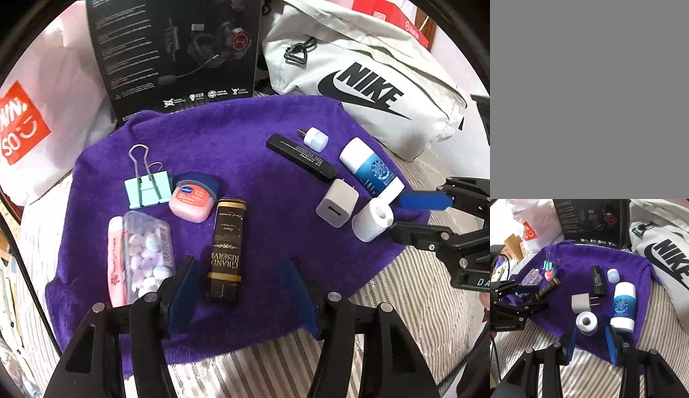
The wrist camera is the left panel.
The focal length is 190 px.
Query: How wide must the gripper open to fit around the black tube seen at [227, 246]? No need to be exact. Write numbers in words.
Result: two centimetres
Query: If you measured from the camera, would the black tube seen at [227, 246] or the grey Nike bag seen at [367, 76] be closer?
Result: the black tube
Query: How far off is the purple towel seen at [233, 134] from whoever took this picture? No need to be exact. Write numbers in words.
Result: twenty centimetres
